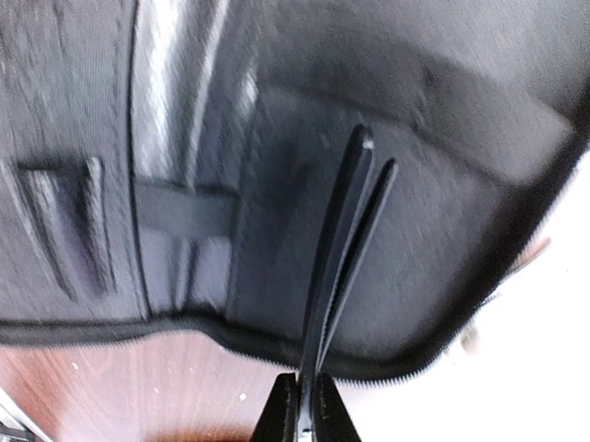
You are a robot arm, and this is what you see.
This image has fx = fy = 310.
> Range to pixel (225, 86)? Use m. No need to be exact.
0.07 m
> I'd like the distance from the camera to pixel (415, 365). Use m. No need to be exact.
0.12 m
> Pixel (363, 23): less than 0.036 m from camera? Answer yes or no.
No
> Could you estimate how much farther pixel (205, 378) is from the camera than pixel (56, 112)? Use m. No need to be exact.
0.11 m
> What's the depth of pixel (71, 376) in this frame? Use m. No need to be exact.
0.13 m
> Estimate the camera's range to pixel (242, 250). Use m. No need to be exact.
0.10 m
